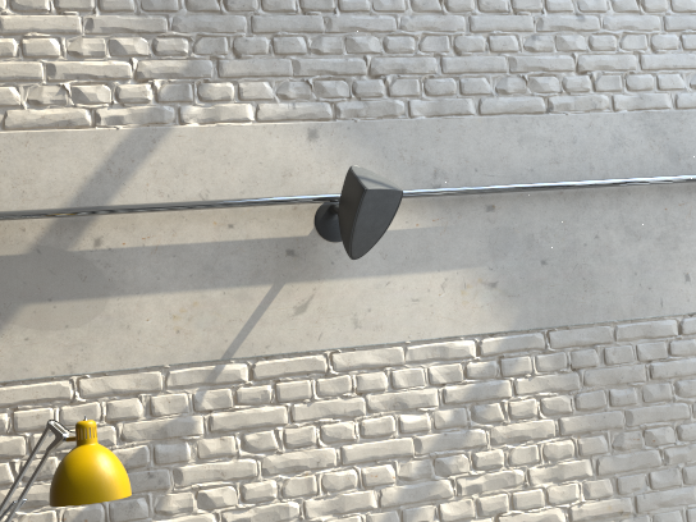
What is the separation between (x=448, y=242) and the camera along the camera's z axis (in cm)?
397

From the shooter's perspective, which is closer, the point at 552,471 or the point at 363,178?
the point at 363,178

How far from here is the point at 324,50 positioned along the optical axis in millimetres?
3919

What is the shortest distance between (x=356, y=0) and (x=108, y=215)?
3.78ft

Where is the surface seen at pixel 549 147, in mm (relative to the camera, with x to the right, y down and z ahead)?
(740, -416, 4116)

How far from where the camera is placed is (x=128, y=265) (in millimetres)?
3666

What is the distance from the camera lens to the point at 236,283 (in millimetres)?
3752

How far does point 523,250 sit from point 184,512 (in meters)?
1.47

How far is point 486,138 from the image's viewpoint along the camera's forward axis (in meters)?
4.05

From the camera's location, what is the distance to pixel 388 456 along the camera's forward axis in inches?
151

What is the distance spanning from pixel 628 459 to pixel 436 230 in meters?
1.09

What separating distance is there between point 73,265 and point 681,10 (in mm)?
2487

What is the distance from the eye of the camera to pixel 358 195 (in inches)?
140

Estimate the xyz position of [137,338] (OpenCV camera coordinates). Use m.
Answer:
(-0.67, 0.24, 3.65)

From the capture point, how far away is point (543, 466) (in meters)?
3.98

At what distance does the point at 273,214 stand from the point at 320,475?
88cm

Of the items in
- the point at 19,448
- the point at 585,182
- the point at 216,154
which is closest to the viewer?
the point at 19,448

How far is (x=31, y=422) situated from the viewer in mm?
3538

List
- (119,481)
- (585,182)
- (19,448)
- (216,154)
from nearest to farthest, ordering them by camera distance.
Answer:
(119,481) → (19,448) → (216,154) → (585,182)

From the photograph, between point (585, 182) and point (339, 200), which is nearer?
point (339, 200)

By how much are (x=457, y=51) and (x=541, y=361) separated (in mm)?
1155

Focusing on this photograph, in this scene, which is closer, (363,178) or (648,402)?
(363,178)

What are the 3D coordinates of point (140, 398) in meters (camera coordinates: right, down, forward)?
(-0.66, 0.43, 3.64)
